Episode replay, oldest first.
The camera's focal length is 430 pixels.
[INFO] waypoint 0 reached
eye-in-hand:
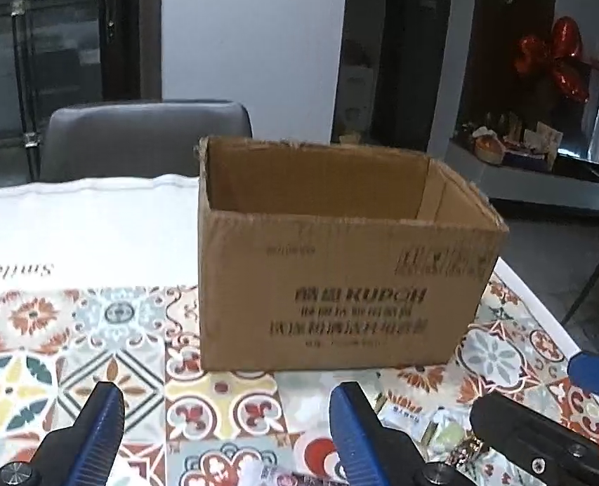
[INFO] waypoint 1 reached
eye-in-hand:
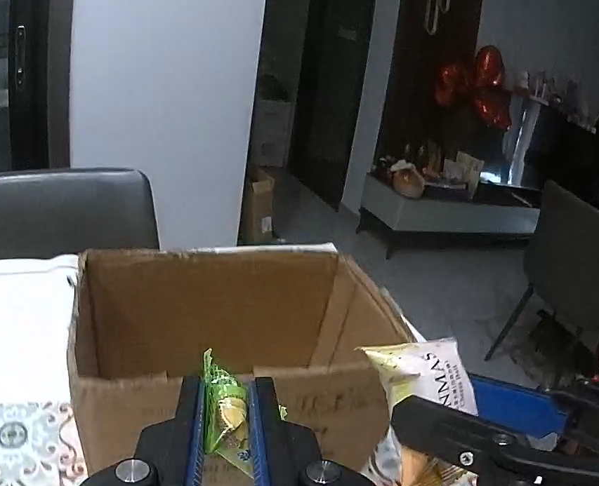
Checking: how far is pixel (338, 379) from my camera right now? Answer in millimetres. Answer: 258
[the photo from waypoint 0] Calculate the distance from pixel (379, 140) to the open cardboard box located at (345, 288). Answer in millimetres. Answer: 3426
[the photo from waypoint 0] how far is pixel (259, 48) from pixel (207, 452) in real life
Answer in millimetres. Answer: 1296
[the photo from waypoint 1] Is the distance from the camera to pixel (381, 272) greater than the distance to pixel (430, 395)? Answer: Yes.
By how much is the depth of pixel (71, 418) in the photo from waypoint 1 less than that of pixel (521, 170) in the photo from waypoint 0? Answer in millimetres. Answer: 1926
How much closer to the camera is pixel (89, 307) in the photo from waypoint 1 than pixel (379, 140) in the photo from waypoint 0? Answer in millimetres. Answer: 3237
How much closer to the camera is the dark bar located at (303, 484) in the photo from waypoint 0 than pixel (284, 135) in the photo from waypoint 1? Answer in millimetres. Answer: 3367
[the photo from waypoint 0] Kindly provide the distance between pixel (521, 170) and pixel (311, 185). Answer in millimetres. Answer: 2280
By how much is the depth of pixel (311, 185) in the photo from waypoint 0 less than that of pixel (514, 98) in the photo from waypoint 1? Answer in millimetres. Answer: 2376
